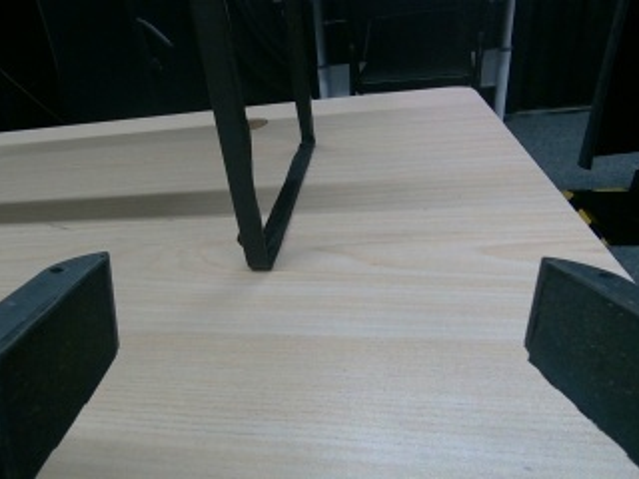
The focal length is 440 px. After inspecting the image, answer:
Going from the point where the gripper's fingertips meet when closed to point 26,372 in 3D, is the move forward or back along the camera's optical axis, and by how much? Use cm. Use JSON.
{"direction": "back", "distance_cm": 5.5}

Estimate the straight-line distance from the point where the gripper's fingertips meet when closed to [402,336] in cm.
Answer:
8.8

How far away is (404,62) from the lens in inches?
67.90

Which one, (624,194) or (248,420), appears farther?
(624,194)

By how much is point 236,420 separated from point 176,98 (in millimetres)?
1949

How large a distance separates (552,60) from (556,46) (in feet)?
0.196

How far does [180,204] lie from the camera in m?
0.319

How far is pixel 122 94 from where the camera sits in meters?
1.660

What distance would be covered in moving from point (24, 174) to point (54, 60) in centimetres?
152.5

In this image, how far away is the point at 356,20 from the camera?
1.524 metres

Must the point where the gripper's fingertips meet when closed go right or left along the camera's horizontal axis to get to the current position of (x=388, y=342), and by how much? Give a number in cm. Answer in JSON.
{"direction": "right", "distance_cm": 3.0}

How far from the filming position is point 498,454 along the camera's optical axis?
0.139 metres

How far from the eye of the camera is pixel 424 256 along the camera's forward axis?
23.3cm

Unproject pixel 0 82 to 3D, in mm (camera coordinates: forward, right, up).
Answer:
(1398, -1104, 546)

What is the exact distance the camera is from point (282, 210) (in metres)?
0.284

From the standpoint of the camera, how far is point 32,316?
0.060m

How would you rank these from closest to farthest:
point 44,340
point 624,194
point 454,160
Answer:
point 44,340 → point 454,160 → point 624,194

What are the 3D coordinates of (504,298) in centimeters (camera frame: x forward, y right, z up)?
(20.0, 8.1, -2.6)

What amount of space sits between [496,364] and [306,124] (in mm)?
271

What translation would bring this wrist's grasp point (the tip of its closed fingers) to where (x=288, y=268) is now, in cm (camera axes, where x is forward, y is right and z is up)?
(12.2, -1.5, -0.9)

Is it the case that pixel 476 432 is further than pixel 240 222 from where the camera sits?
No

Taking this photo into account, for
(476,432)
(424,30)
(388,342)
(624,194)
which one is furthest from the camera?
(424,30)

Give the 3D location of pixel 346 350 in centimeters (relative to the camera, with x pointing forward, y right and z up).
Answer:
(18.1, 1.1, -4.6)

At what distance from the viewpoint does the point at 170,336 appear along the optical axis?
0.195 meters

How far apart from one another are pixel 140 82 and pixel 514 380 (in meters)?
1.789

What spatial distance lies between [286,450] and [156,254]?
0.158 m

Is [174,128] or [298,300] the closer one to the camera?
[298,300]
